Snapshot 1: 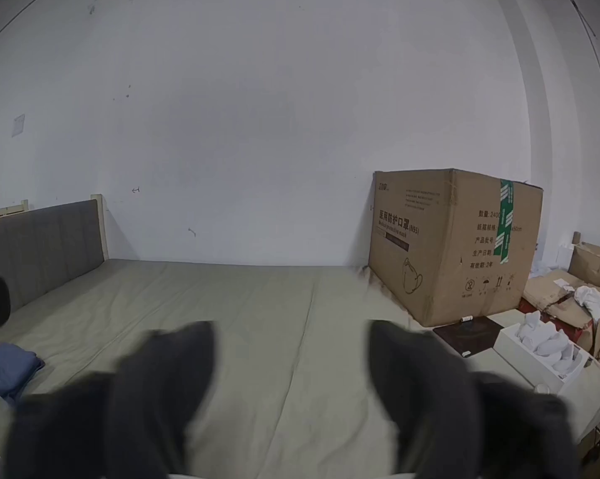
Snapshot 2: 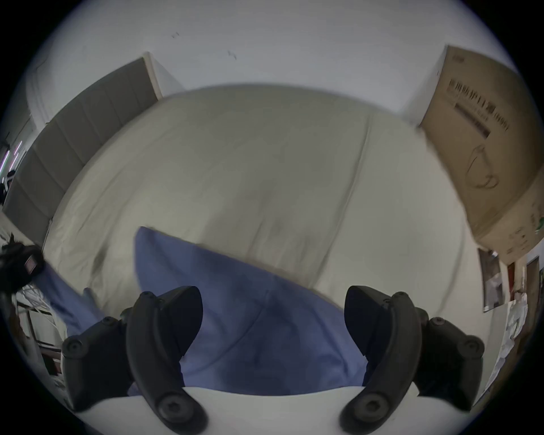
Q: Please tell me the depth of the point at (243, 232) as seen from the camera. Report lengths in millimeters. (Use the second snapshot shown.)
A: About 195 millimeters
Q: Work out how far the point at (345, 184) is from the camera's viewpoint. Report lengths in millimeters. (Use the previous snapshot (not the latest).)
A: About 1152 millimeters
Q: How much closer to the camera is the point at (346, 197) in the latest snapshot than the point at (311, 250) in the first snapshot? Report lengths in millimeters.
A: 996 millimeters
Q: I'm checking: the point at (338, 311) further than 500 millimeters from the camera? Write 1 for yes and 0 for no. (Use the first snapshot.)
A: 1
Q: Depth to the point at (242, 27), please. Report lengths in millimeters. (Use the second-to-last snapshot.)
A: About 898 millimeters
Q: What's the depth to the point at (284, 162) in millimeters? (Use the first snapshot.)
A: About 1103 millimeters
